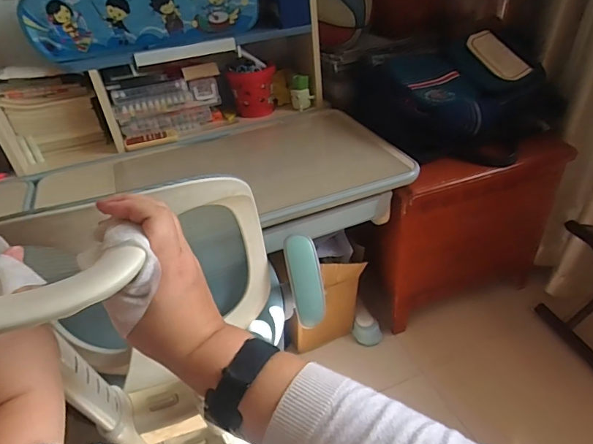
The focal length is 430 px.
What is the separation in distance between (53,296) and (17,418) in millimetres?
92

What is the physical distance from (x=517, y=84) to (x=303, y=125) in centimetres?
54.0

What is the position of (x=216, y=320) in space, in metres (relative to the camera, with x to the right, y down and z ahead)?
(-0.063, 0.079, 0.340)

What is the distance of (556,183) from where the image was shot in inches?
46.11

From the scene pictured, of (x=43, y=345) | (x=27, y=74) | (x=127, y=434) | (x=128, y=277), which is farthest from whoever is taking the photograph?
(x=27, y=74)

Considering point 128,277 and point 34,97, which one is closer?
point 128,277

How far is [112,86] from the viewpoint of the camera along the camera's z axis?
1.104 metres

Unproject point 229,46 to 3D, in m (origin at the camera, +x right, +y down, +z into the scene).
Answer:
(-0.166, -0.437, 1.094)

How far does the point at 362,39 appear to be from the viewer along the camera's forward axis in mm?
1255

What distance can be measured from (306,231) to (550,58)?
84.7 cm

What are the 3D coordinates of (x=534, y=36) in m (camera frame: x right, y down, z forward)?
(0.677, -0.523, 1.210)

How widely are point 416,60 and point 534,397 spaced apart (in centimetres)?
126.9

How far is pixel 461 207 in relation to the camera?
1.151 m

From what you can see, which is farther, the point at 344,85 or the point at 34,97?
the point at 344,85

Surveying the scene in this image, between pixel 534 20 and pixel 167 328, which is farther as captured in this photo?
pixel 534 20

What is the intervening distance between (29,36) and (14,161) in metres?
0.292

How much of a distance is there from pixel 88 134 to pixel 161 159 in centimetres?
20.9

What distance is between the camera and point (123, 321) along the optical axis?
312mm

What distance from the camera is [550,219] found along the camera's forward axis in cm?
124.8

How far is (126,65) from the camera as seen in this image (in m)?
1.072

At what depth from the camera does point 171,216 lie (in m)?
0.326

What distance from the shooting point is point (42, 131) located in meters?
1.118

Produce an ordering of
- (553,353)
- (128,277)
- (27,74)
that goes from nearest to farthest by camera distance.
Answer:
(128,277) → (27,74) → (553,353)
